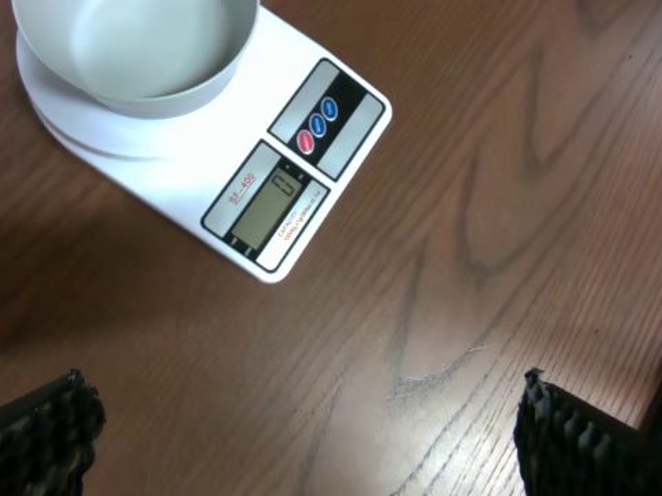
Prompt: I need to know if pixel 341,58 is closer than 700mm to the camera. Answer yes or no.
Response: Yes.

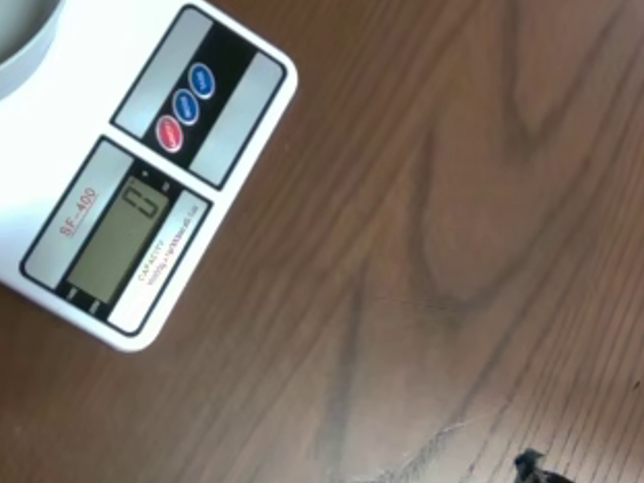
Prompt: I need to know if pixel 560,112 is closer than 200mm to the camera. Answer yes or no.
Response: No.

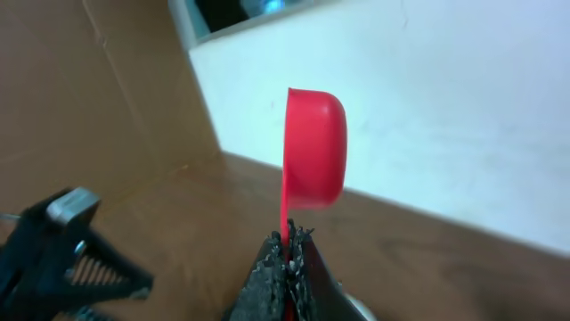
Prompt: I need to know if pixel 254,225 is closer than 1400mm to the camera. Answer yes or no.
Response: Yes.

